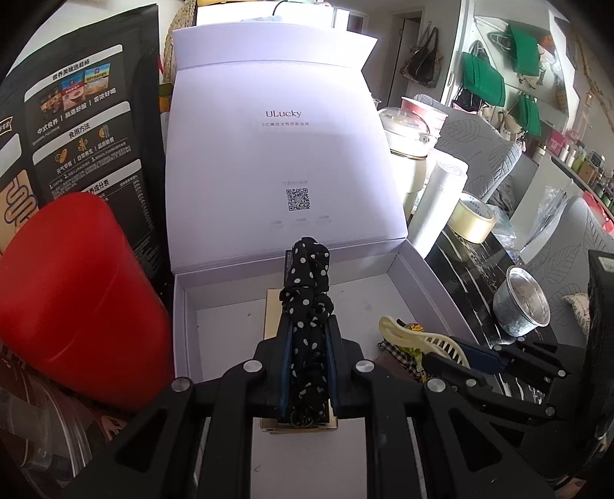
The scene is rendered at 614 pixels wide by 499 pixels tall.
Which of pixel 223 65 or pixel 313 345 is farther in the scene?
pixel 223 65

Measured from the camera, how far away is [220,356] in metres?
0.182

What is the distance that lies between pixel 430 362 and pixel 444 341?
2.1 cm

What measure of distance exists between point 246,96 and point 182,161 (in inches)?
3.63

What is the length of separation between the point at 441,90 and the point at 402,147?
5.906 ft

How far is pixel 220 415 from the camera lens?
0.055 meters

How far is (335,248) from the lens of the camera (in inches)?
8.10

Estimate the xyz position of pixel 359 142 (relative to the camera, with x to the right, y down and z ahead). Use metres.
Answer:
(0.055, -0.120, 0.214)

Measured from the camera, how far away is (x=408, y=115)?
232 millimetres

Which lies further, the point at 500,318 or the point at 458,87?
the point at 458,87

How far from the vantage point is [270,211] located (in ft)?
0.619

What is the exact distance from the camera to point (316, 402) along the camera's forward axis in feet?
0.314

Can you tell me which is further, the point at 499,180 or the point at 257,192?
the point at 499,180

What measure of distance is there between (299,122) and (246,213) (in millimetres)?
105

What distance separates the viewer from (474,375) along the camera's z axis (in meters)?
0.107

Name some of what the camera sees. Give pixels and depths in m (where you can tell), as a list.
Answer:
- black polka-dot fabric hair tie [307, 276]
- red canister [77, 299]
- clip [422, 334]: 0.153 m
- open white gift box [417, 276]: 0.219 m
- black pouch [84, 115]
- box lid [275, 153]: 0.191 m

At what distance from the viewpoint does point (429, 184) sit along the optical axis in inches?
9.20

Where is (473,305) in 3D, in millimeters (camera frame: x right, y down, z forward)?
(221, 60, 251)
